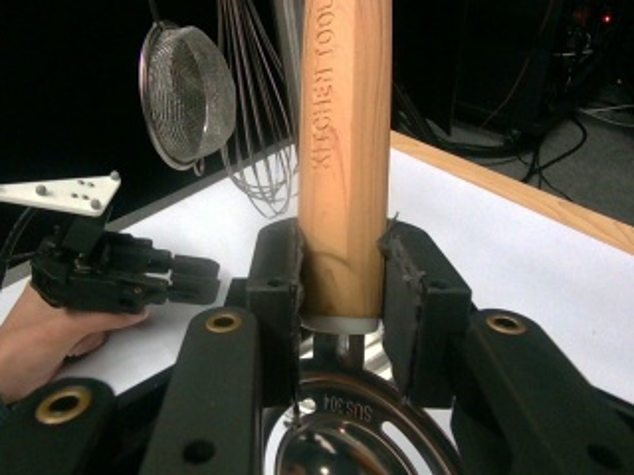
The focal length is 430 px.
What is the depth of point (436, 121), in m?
1.58
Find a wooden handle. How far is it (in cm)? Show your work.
Position in the image: (343, 157)
Edge pixels: (300, 167), (387, 167)
Size in the image = 387 − 300 = 87 px
Physical size ≈ 2.1 cm
Distance from the camera = focal length × physical size ÷ size in the image = 430 × 2.1 ÷ 87 = 10.4 cm
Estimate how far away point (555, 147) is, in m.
1.59
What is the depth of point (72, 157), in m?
1.15
